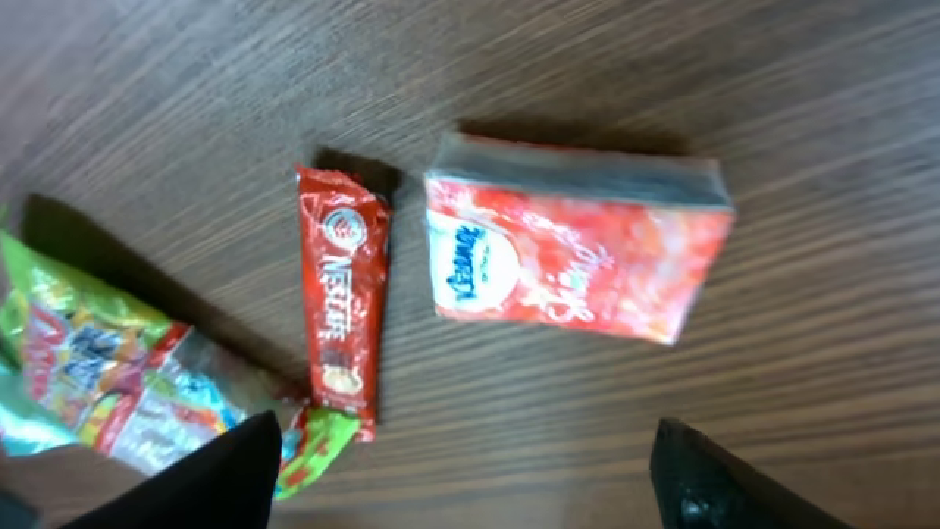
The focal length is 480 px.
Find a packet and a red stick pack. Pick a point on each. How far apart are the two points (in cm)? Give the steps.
Packet: pixel (576, 234), depth ≈ 12.1 cm
Red stick pack: pixel (344, 213), depth ≈ 15.3 cm
Offset across the image ≈ 6.8 cm
Depth offset = 15.3 - 12.1 = 3.2 cm
Total distance = √(offset across the image² + depth offset²) = √(6.8² + 3.2²) = 7.5 cm
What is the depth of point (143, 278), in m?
0.20
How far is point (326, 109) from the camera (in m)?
0.14
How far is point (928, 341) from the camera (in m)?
0.16
